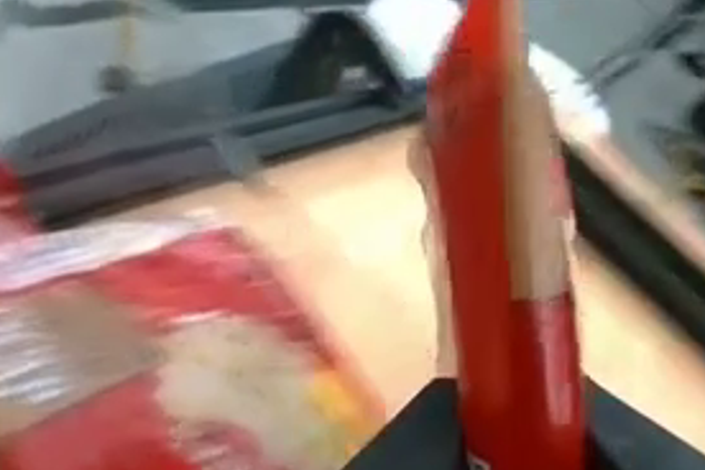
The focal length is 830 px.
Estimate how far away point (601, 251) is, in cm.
53.2
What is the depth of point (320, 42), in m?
0.490
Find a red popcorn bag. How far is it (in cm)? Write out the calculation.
Position in the image: (496, 185)
Edges: (455, 351), (574, 340)
Apparent size = √((574 - 455)² + (351 - 340)²) = 120 px
Real size ≈ 1.2 cm
Distance = focal length · real size / apparent size = 830 · 1.2 / 120 = 8.3 cm
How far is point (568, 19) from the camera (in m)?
3.970
